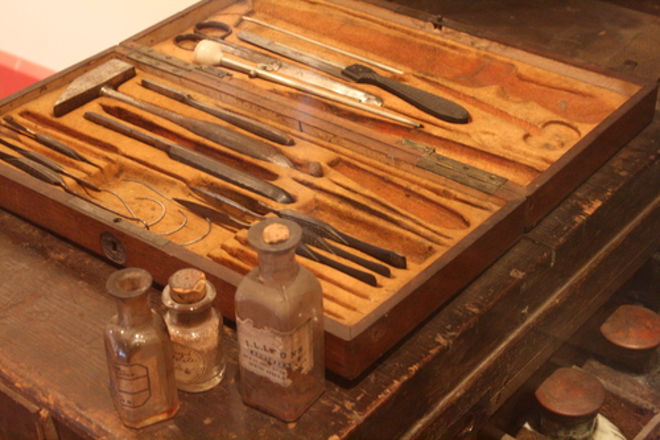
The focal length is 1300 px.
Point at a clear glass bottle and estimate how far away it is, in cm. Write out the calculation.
Pixel: (280, 324)
Edges: (275, 218), (283, 419)
Span in pixels = sqrt((283 - 275)^2 + (419 - 218)^2) = 201 px
Actual span ≈ 13.3 cm
Depth = focal length * actual span / span in pixels = 1300 * 13.3 / 201 = 86.0 cm
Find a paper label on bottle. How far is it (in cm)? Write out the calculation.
Pixel: (275, 350)
Edges: (239, 344), (313, 358)
Span in pixels = sqrt((313 - 239)^2 + (358 - 344)^2) = 75 px
Actual span ≈ 5.0 cm
Depth = focal length * actual span / span in pixels = 1300 * 5.0 / 75 = 86.7 cm
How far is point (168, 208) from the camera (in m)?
1.054
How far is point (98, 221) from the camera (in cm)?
99.5
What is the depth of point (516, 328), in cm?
103.2
